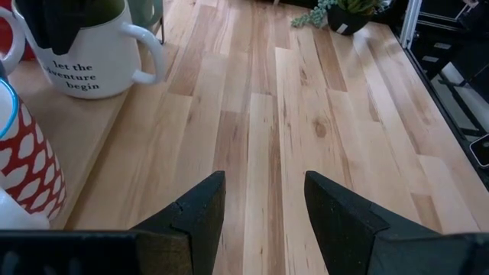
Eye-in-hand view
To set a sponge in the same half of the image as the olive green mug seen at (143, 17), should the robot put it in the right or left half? Left.
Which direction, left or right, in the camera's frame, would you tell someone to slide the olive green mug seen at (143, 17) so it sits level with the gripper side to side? Right.
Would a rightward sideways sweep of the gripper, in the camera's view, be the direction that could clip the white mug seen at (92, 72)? No.
